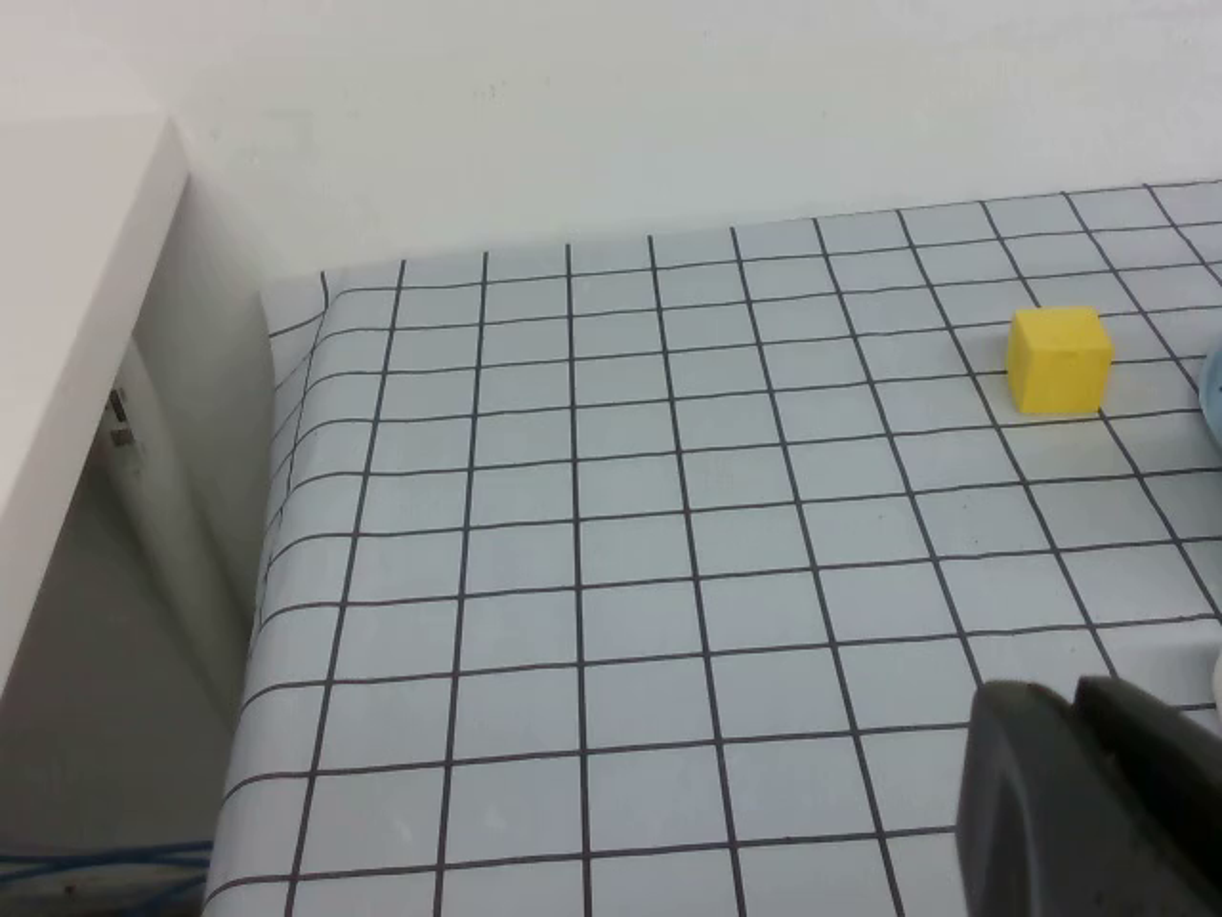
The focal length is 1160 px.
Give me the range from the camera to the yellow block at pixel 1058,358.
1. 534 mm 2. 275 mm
1. 534 mm
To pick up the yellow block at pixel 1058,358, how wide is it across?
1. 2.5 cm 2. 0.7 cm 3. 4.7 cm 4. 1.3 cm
3. 4.7 cm
